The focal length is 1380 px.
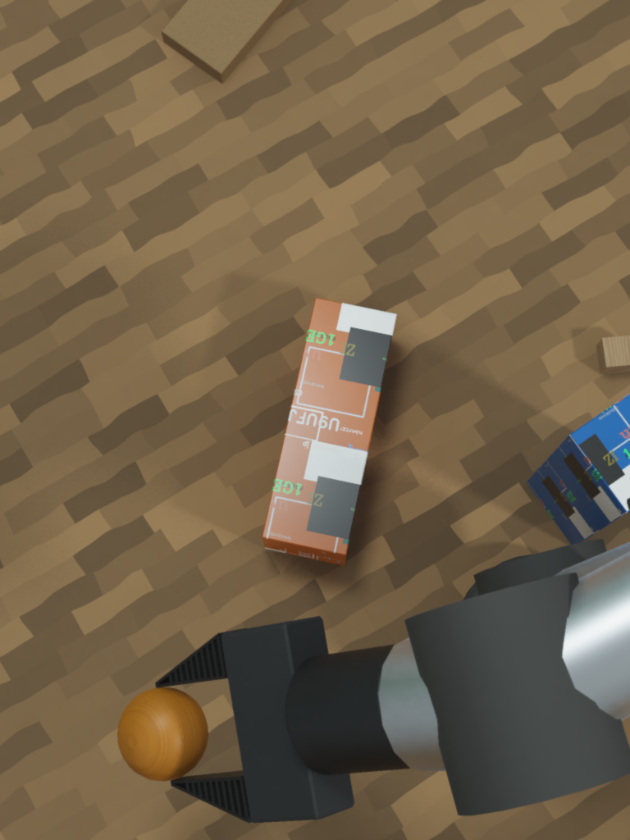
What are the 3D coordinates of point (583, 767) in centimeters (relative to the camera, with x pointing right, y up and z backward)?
(14.2, -18.4, -73.0)

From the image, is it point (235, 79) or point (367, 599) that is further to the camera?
point (235, 79)

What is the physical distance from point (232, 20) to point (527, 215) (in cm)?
32.5

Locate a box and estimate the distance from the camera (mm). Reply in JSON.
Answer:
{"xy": [328, 431], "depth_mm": 1130}

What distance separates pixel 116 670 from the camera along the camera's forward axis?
116.8 cm

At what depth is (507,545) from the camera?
1.190m

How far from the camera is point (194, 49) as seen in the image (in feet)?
4.142

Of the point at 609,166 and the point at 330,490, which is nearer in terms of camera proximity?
the point at 330,490

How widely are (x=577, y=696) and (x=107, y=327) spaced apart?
2.073 feet

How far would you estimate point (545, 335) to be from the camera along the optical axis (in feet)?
4.033

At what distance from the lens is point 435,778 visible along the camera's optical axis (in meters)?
1.149

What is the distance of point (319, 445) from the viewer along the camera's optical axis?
112.8 cm

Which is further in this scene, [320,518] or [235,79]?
[235,79]

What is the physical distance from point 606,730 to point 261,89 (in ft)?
2.440

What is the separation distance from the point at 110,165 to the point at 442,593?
49.1 cm

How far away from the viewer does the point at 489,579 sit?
3.381 feet

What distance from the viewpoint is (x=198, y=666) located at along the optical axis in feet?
3.038

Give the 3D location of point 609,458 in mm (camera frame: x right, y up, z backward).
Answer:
(212, -28, -992)
